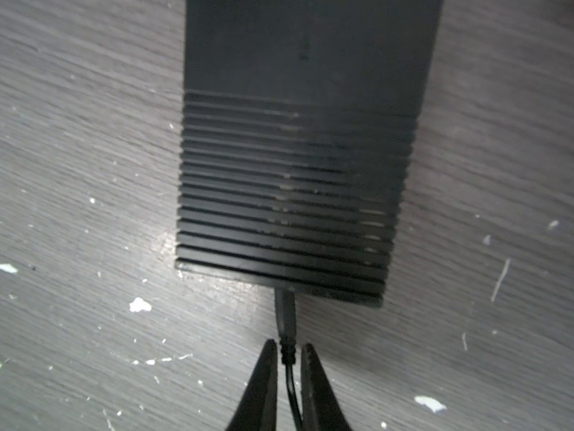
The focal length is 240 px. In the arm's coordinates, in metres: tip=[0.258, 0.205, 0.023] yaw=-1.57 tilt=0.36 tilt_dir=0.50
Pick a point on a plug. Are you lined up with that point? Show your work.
Plug: pixel (286, 311)
Where the gripper would land: (290, 350)
Error right in the picture ~ -0.002 m
Error up in the picture ~ 0.015 m
Picture right, in the arm's axes = (cos(yaw), sin(yaw)) = (cos(-1.57), sin(-1.57)) = (0.001, -1.000)
Picture up, in the arm's axes = (-sin(yaw), cos(yaw)) = (1.000, 0.001)
Move = error right * picture right + error up * picture up = -0.002 * (0.001, -1.000) + 0.015 * (1.000, 0.001) = (0.015, 0.002) m
New position = tip + move = (0.258, 0.205) + (0.015, 0.002) = (0.273, 0.207) m
Length of the move = sqrt(0.015**2 + 0.002**2) = 0.015 m
Lined up (within 0.02 m)? 0.015 < 0.02, so yes
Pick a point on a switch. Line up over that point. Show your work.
Switch: pixel (296, 149)
Where the gripper would land: (290, 350)
Error right in the picture ~ 0.006 m
Error up in the picture ~ 0.072 m
Picture right, in the arm's axes = (cos(yaw), sin(yaw)) = (cos(-1.57), sin(-1.57)) = (0.001, -1.000)
Picture up, in the arm's axes = (-sin(yaw), cos(yaw)) = (1.000, 0.001)
Move = error right * picture right + error up * picture up = 0.006 * (0.001, -1.000) + 0.072 * (1.000, 0.001) = (0.072, -0.006) m
New position = tip + move = (0.258, 0.205) + (0.072, -0.006) = (0.330, 0.199) m
Length of the move = sqrt(0.072**2 + (-0.006)**2) = 0.072 m
Lined up to begin with (within 0.02 m)? 0.072 >= 0.02, so no
